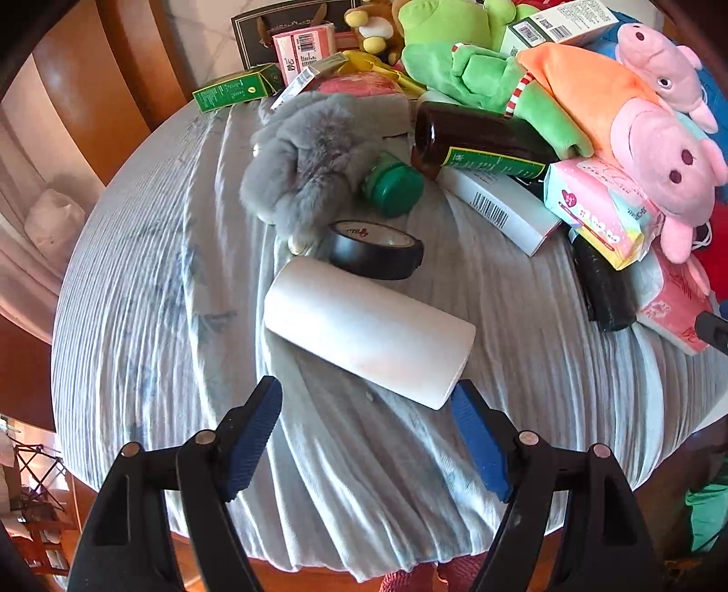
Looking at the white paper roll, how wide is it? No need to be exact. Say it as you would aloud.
Four centimetres
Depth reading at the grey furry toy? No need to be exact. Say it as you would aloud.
Fifteen centimetres
